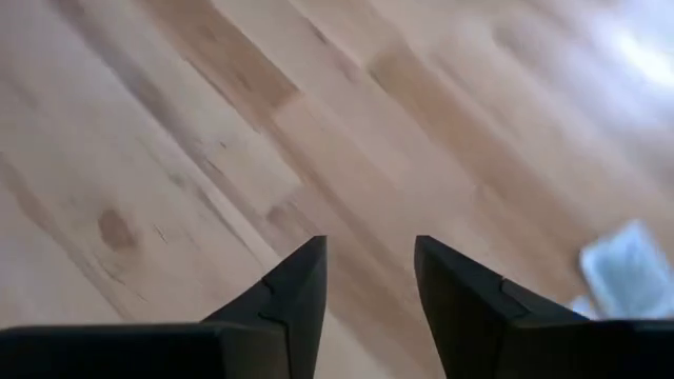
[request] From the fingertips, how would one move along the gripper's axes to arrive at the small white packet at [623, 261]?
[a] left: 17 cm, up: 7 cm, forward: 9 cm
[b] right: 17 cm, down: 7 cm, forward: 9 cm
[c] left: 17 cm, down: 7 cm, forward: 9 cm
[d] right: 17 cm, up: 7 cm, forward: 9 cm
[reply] b
